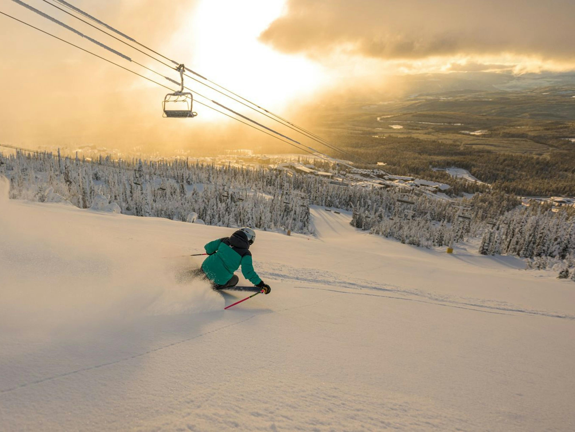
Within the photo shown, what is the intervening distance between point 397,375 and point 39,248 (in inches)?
267

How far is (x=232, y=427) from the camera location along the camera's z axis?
8.73 feet

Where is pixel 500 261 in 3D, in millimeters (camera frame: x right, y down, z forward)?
(24478, 5258, 36020)

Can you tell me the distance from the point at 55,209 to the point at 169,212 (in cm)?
5615

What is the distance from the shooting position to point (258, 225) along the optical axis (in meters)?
62.9

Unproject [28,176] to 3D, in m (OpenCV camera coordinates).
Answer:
(-60.74, -9.11, 69.52)

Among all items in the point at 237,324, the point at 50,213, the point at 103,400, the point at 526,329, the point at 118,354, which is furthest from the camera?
the point at 50,213

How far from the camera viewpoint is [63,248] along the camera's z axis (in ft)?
20.5

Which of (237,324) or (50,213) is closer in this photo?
(237,324)

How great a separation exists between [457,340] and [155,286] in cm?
619

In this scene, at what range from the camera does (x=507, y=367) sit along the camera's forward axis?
17.5 ft

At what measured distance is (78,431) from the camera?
7.55 feet

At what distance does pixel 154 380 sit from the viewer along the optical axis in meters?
3.08

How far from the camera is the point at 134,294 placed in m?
5.50

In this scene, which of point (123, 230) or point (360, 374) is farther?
point (123, 230)

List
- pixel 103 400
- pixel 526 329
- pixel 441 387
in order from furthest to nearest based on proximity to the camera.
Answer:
pixel 526 329
pixel 441 387
pixel 103 400

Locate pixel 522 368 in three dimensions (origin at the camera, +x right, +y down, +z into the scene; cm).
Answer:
(402, 261, 537)

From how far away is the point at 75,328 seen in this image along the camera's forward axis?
393 centimetres

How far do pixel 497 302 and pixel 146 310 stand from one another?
11405 millimetres

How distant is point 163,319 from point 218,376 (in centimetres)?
189

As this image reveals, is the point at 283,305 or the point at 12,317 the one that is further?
the point at 283,305

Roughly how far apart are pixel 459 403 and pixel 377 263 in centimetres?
1235

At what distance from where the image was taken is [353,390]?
3598mm
